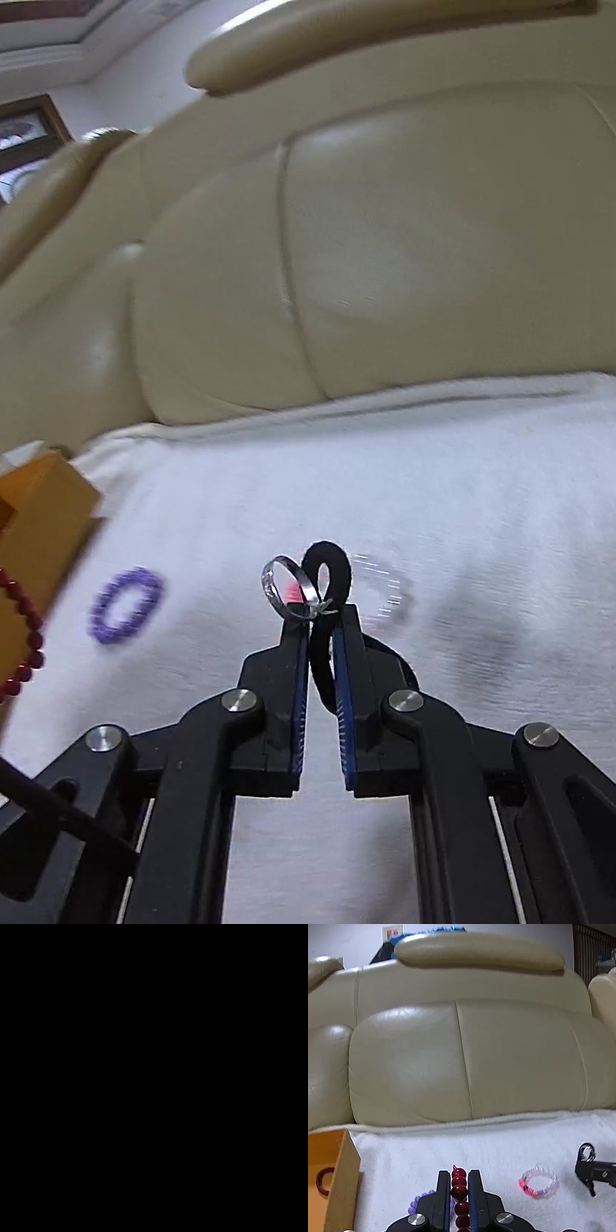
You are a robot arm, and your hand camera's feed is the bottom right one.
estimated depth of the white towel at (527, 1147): 32.9 cm.
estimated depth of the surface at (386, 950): 79.1 cm.
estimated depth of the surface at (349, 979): 53.7 cm.
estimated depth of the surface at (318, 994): 51.3 cm.
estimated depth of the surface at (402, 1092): 40.2 cm.
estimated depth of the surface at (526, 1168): 28.2 cm.
